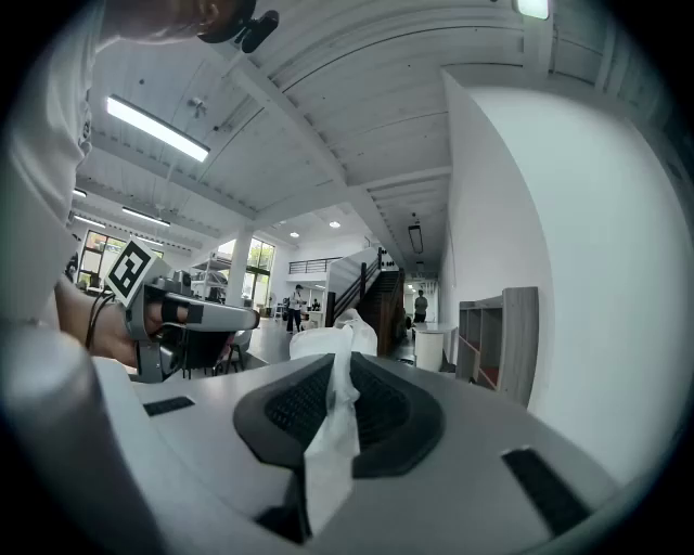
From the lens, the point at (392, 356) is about 114.3 inches away.
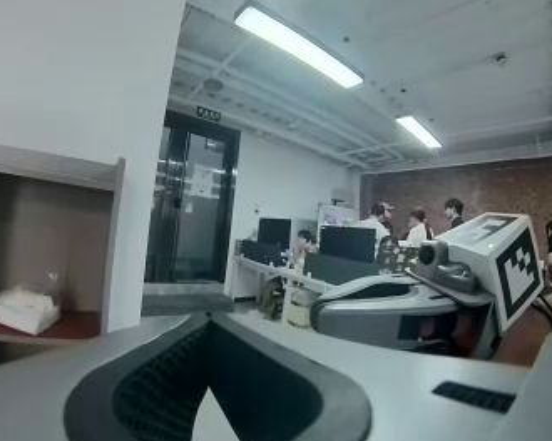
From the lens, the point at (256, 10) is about 46.8 inches away.
